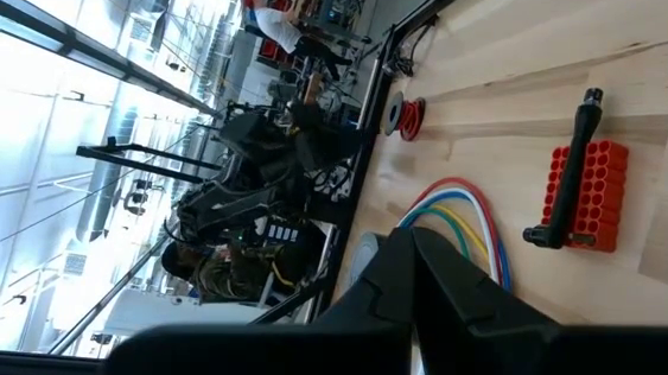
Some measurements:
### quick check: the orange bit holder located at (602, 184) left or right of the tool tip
right

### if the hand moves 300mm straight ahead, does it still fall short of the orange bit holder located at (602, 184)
No.

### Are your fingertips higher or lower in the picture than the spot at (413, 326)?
Higher.

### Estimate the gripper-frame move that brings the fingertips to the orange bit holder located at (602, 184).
Right by 119mm; down by 28mm; forward by 109mm.

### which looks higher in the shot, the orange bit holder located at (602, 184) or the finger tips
The orange bit holder located at (602, 184).

